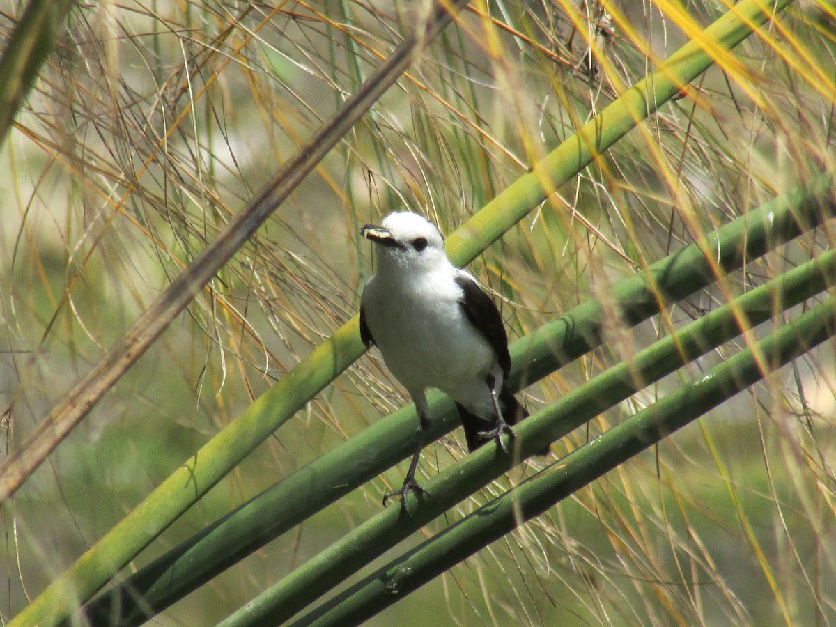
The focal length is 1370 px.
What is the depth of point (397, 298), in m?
0.49
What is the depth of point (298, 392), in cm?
34.9
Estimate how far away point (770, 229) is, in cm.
33.4
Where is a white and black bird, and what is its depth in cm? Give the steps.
Pixel: (435, 333)
Edge pixels: (388, 217), (483, 443)
Apparent span = √((483 - 388)² + (443 - 217)²) = 245 px
Actual span ≈ 8.9 cm
Depth = focal length · actual span / apparent span = 1370 · 8.9 / 245 = 49.8 cm
